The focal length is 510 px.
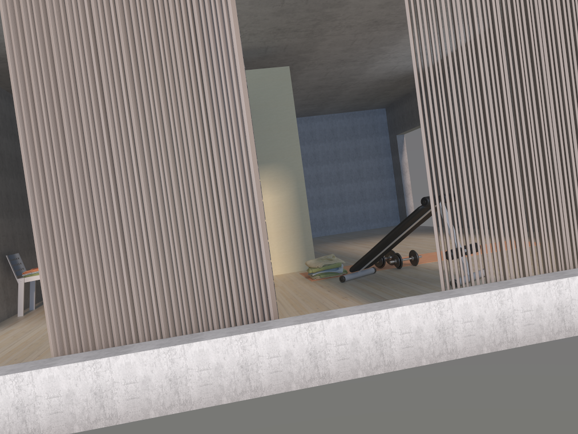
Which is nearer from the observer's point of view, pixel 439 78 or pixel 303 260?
pixel 303 260

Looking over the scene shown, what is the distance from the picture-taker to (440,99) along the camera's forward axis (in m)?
2.76

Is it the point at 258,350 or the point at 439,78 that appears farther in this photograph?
the point at 439,78

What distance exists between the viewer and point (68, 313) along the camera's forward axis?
97.1 inches

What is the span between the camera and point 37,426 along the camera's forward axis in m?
2.25

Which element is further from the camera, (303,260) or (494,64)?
(303,260)

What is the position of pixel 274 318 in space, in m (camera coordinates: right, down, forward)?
(-0.08, 0.53, 2.62)

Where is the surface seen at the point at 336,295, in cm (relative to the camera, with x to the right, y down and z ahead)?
(41, 68, 439)

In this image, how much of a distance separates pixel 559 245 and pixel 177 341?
7.12 ft

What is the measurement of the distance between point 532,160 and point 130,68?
2.22 metres

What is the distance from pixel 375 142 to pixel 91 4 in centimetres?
985

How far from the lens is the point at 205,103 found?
2595 mm

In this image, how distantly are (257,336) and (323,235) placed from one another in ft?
30.6

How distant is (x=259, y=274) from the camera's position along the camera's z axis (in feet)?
8.56

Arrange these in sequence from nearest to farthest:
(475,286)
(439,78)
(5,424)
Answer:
(5,424)
(475,286)
(439,78)

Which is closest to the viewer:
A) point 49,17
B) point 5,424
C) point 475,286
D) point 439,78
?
point 5,424

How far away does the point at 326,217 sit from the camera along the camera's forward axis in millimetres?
11679

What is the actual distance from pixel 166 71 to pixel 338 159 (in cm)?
937

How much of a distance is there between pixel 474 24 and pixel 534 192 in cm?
100

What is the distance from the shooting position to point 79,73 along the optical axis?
8.10 ft

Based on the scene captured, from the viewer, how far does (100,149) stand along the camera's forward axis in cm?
248

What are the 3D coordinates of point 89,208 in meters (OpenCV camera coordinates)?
(-0.98, -0.04, 2.48)

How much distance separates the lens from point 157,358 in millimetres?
2326
